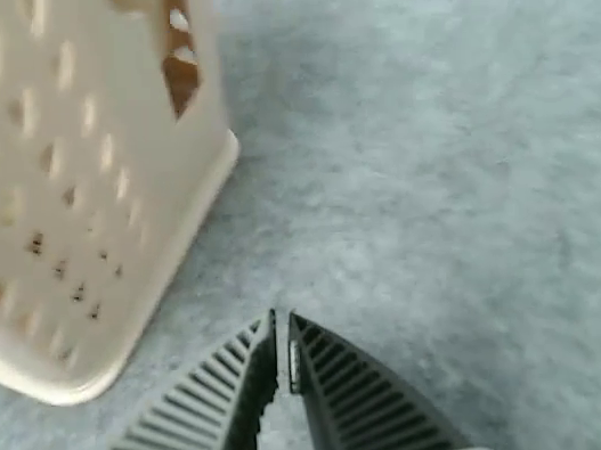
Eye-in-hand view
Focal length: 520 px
less depth (the spot at pixel (391, 140) vs the spot at pixel (534, 330)):
the spot at pixel (534, 330)
3D dist the spot at pixel (391, 140) to the spot at pixel (534, 330):
10.2 centimetres
the spot at pixel (581, 337)–the spot at pixel (576, 162) distance:
8.6 centimetres
more distant of the spot at pixel (577, 296) / the spot at pixel (576, 162):
the spot at pixel (576, 162)
